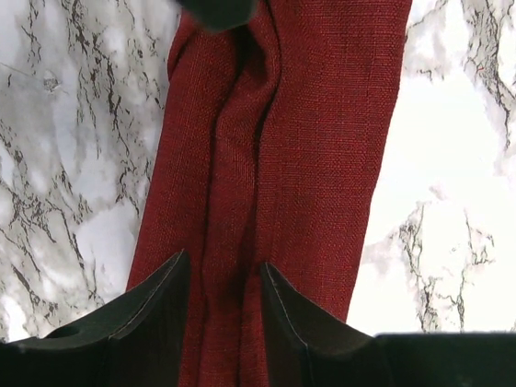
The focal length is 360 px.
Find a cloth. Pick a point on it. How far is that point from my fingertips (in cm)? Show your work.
Where the fingertips would meet: pixel (221, 271), depth ≈ 14.9 cm
Cloth: pixel (282, 100), depth ≈ 14.5 cm
Forward = object depth - fingertip depth = 14.5 - 14.9 = -0.4 cm
Right of the fingertips ≈ 2.5 cm
Down from the fingertips ≈ -6.9 cm
Distance = sqrt(forward^2 + right^2 + down^2) = sqrt((-0.4)^2 + 2.5^2 + (-6.9)^2) = 7.3 cm
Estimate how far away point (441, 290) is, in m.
0.196
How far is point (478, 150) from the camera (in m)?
0.180
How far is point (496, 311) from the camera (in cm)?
20.4
